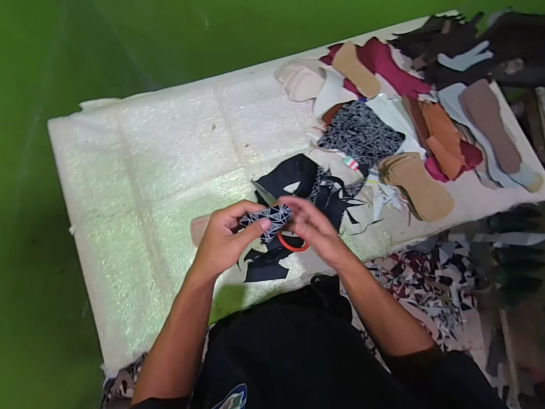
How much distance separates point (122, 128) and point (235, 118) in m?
0.287

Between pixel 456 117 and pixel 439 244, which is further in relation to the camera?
pixel 439 244

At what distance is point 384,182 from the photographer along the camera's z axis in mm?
607

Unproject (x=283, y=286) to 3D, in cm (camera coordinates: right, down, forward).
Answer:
(2.5, 19.6, 56.3)

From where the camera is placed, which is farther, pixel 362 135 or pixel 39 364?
pixel 39 364

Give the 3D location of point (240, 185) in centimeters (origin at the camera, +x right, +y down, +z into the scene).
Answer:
(-8.1, -4.8, 59.5)

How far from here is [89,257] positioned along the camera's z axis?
1.762ft

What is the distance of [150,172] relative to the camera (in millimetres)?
592

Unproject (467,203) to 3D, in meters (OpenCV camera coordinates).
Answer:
(0.510, -0.002, 0.615)

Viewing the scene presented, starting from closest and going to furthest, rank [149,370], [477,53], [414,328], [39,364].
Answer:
[149,370] < [414,328] < [477,53] < [39,364]

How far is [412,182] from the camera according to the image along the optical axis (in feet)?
1.860

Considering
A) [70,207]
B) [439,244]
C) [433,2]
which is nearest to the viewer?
[70,207]

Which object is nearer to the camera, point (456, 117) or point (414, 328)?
point (414, 328)

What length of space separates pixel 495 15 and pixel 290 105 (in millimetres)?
953

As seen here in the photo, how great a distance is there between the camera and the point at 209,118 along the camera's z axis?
61.8 centimetres

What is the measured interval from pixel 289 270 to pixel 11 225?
83.3cm

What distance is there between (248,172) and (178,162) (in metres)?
0.180

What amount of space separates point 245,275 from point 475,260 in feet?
4.473

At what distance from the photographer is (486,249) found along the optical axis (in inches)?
47.14

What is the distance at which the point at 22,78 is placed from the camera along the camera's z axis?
2.134 ft

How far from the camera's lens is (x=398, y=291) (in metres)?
1.254

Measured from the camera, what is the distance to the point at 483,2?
870mm

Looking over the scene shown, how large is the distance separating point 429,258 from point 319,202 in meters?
1.046
